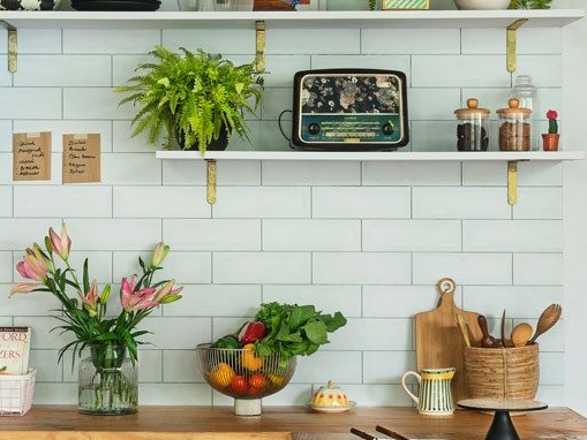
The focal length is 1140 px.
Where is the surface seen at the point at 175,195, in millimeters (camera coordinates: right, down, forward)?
(-408, -86, 3954)

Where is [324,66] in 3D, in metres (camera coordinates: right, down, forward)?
(0.11, -0.53, 3.93)

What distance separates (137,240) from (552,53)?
158 cm

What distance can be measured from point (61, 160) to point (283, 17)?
93cm

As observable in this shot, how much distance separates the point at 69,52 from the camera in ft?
13.0

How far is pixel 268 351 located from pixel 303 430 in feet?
0.95

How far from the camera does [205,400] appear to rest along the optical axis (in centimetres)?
395

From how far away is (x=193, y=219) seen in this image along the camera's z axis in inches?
156

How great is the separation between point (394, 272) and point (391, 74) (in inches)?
27.1

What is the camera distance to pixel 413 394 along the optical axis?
12.8 ft

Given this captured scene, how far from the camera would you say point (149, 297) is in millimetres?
3687

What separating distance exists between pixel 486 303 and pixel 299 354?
723mm

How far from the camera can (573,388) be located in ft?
12.9

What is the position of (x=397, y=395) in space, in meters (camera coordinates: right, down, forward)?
(0.36, 0.61, 3.94)

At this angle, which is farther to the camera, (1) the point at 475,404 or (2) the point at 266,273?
(2) the point at 266,273

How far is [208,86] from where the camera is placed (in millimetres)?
3650

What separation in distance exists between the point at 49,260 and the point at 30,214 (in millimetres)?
242

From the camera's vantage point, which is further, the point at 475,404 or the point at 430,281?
the point at 430,281

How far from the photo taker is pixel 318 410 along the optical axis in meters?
3.79

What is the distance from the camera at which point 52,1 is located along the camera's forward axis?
3.78 m
